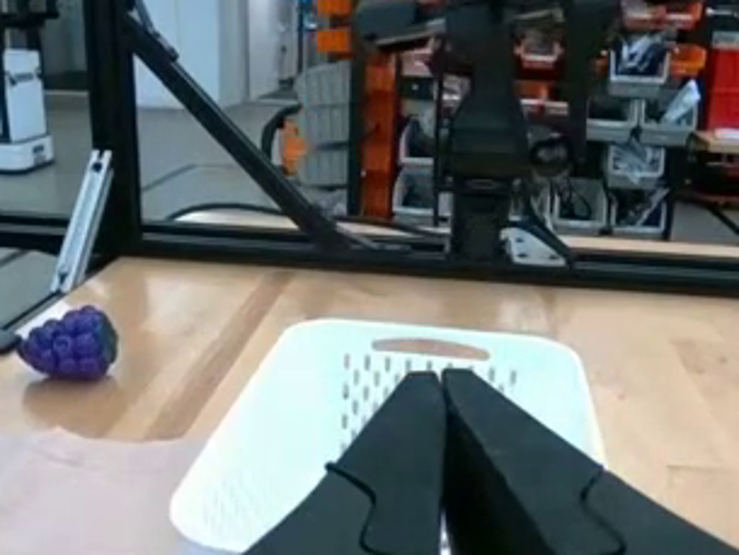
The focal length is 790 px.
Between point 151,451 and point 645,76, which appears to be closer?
point 151,451

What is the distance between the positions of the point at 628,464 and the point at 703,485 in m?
0.044

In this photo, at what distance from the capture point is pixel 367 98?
329.3 centimetres

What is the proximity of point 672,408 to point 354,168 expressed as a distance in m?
2.848

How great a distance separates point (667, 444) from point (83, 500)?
0.365 metres

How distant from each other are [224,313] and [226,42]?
16.492 feet

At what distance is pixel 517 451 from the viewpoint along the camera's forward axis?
7.7 cm

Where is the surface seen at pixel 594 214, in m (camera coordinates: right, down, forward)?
(0.846, -0.236, 2.930)

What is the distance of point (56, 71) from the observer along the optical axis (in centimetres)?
539.7

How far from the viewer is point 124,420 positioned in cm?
52.7

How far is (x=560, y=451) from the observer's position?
7.7 centimetres

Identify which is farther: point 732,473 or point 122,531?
point 732,473

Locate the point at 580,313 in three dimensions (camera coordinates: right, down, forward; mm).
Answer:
(200, 35, 742)

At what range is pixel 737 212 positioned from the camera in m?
3.716

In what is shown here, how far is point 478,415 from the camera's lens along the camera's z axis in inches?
3.44

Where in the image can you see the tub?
(306, 432)

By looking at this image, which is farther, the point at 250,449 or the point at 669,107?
the point at 669,107

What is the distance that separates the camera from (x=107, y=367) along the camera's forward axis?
58.0 cm
